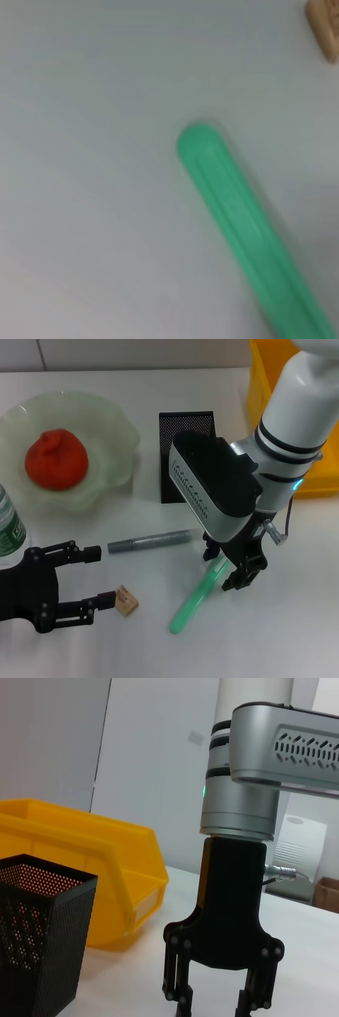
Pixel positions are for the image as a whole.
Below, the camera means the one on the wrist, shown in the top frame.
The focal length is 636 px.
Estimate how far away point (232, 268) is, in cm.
20.2
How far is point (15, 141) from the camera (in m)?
0.215
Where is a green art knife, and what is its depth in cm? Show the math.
Location: (253, 238)
Edge pixels: (234, 256), (278, 232)
Apparent span = sqrt((278 - 234)^2 + (256 - 232)^2) = 50 px
True span: about 1.6 cm
Depth = focal length * true span / apparent span = 636 * 1.6 / 50 = 20.4 cm
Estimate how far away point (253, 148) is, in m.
0.211
